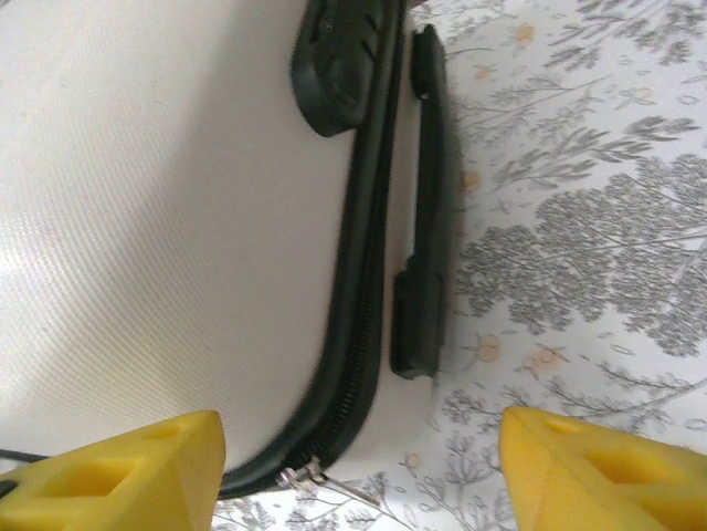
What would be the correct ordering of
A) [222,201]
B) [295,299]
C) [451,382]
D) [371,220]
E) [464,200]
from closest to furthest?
1. [222,201]
2. [295,299]
3. [371,220]
4. [451,382]
5. [464,200]

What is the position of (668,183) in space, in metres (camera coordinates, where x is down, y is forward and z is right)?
(-0.042, 0.219, 0.161)

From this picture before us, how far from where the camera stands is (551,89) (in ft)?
0.941

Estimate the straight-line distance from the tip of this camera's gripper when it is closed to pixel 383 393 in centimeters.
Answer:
8.6

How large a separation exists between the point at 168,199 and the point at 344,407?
0.290 feet

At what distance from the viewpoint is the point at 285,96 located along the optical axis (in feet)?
0.465

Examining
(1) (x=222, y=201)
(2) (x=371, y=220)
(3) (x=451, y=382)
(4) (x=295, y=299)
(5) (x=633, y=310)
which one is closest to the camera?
(1) (x=222, y=201)

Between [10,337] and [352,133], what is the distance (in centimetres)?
12.8

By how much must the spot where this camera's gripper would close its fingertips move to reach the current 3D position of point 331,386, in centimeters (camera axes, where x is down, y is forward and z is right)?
(0.5, 5.2, -1.0)

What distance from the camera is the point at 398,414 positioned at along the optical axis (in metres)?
0.195

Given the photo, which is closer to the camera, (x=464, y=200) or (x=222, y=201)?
(x=222, y=201)

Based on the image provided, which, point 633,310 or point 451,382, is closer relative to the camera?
point 633,310

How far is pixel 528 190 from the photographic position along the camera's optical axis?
0.862 feet

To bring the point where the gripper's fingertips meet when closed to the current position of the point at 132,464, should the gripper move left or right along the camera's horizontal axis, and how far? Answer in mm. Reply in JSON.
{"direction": "left", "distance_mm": 38}

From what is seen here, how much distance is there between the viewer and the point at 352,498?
232mm

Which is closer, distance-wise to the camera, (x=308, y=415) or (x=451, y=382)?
(x=308, y=415)

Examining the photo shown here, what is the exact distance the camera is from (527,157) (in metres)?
0.273

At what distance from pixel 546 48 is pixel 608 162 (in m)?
0.115

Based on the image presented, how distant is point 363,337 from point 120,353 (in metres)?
0.080

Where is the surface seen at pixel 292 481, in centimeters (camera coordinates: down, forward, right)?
(7.1, 14.1, -2.1)

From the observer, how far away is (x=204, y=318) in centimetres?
11.4

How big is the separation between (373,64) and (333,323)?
0.354 ft

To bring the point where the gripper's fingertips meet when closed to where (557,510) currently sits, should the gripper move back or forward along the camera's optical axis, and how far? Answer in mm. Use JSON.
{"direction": "back", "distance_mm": 24}

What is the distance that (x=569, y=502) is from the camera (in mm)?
65

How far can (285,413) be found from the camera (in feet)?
0.445

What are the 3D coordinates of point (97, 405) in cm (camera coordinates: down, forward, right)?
(3.5, 10.5, -6.4)

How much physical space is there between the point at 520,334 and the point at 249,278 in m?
0.159
